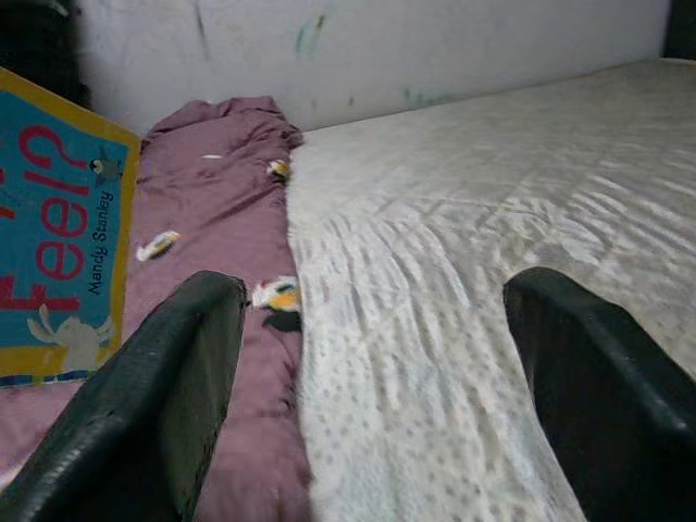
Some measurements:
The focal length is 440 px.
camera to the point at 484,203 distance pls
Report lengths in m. Around 0.75m.
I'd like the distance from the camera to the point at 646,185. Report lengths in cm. Around 71cm.
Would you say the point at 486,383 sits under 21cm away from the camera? No.
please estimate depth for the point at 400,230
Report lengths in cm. Around 72cm.
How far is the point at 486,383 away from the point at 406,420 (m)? Around 0.09m.
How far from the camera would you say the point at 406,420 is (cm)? Around 40cm.
